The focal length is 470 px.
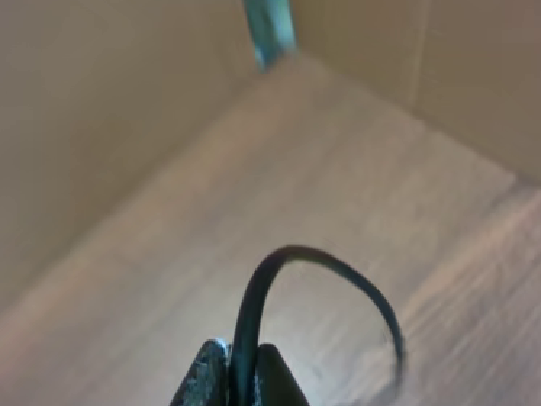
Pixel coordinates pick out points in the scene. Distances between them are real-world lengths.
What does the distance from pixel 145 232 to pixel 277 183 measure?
7.43 inches

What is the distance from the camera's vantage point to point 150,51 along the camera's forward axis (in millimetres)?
549

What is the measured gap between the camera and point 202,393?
7.0 cm

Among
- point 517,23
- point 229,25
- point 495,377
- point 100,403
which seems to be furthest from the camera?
point 229,25

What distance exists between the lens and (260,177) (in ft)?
2.086

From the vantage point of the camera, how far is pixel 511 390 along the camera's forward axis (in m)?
0.474

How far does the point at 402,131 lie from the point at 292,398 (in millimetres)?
600

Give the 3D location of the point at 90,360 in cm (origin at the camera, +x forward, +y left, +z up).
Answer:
(55.8, 21.6, -18.9)

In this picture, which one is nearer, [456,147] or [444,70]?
[444,70]

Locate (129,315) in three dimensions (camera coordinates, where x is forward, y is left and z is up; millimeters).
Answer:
(577, 174, -139)

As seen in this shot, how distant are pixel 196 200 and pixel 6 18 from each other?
1.023 feet

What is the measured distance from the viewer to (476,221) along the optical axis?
55.8 centimetres

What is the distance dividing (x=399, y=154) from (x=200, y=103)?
0.282 meters

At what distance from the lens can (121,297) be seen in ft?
1.931

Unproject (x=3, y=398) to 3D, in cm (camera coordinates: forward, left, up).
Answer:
(55.5, 32.2, -23.6)

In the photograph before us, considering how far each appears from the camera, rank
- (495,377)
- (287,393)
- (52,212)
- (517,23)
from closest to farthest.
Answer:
(287,393) → (517,23) → (495,377) → (52,212)

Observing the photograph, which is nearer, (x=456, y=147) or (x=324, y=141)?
(x=456, y=147)

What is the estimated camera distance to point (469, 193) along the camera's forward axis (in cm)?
57.6

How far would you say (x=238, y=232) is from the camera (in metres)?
0.603

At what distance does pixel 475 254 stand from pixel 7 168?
1.730ft

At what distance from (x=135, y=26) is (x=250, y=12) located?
0.182 meters

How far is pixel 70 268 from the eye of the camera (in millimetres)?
621
